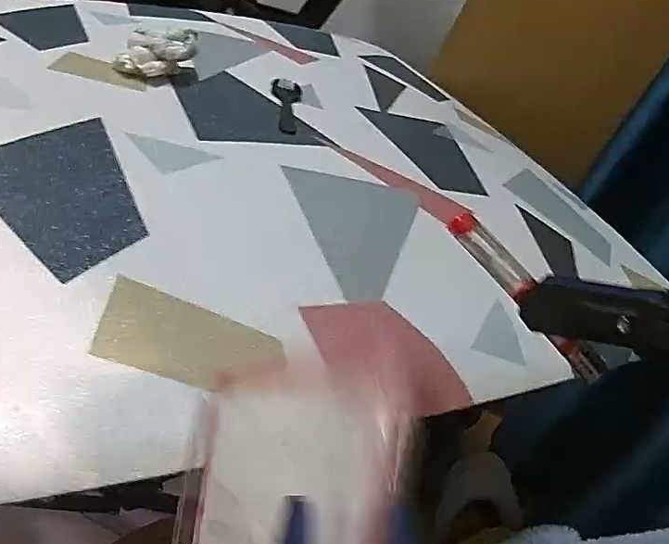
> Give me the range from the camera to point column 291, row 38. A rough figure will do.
Approx. 67 cm.
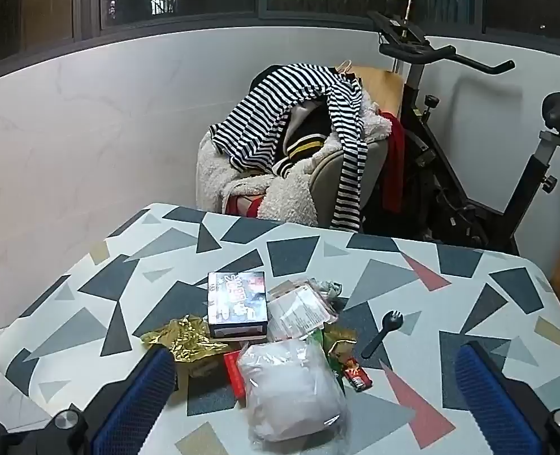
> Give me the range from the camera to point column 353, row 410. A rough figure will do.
Approx. 36 cm.
